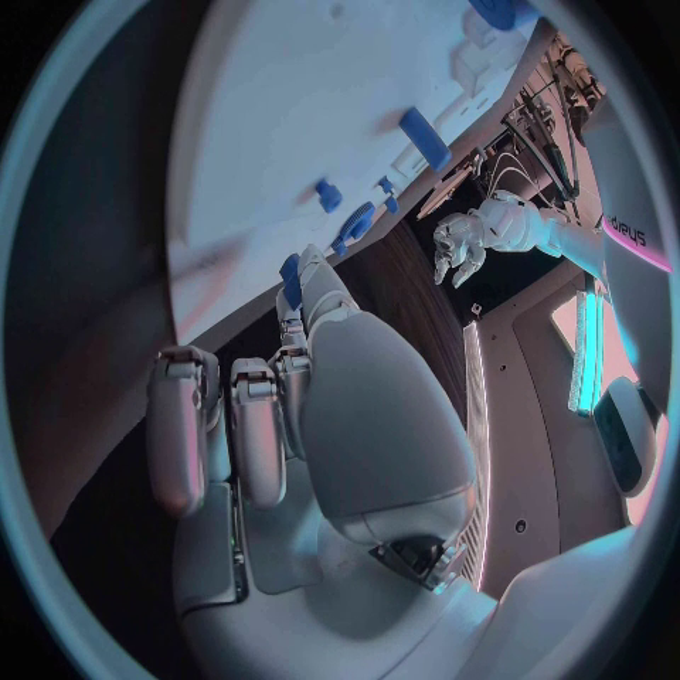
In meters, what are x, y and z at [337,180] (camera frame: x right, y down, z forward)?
(0.002, -0.090, 0.117)

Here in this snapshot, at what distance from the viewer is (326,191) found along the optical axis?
0.10 metres

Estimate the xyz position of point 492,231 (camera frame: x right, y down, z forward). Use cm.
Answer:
(31.7, -17.5, 28.3)

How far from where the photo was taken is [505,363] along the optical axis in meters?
1.74

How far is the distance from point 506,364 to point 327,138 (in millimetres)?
2619

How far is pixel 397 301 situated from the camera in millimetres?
1335

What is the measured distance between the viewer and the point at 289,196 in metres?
0.09

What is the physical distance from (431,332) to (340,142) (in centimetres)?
180.3

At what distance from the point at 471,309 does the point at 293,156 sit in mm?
3595

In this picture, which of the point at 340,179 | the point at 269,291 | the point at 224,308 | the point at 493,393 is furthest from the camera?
the point at 493,393

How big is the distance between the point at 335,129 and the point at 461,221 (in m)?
0.36

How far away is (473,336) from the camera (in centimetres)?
255.2

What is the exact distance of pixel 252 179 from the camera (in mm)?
61

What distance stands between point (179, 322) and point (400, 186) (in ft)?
1.13

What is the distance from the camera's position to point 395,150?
14.6cm

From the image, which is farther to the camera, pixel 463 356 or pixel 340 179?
pixel 463 356

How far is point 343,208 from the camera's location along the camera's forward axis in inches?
7.80

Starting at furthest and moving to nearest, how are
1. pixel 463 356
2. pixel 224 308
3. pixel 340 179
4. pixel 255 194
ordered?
pixel 463 356, pixel 224 308, pixel 340 179, pixel 255 194

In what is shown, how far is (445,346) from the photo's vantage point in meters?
1.81

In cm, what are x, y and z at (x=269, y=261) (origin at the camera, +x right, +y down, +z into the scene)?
(-6.2, -6.0, 17.0)

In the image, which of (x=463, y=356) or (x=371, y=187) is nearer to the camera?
(x=371, y=187)

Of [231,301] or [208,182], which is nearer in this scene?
[208,182]

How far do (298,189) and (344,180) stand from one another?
5.5cm
